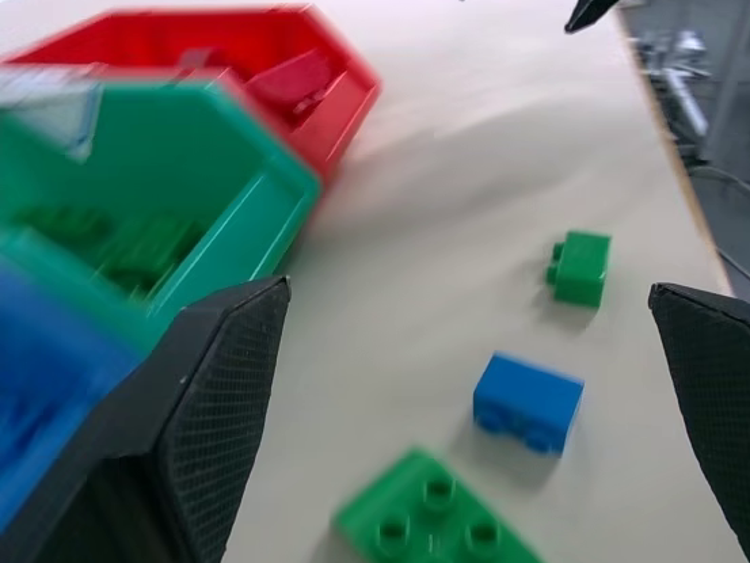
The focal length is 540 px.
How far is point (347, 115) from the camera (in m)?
0.31
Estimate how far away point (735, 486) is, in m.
0.07
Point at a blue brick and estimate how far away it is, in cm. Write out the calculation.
Location: (525, 402)
Edge pixels: (477, 389), (571, 420)
Span in the image = √((571 − 477)² + (420 − 389)²) = 99 px
Real span ≈ 3.2 cm
Distance from the camera = focal length × real span ÷ span in the image = 540 × 3.2 ÷ 99 = 17.5 cm
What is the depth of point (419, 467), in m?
0.15
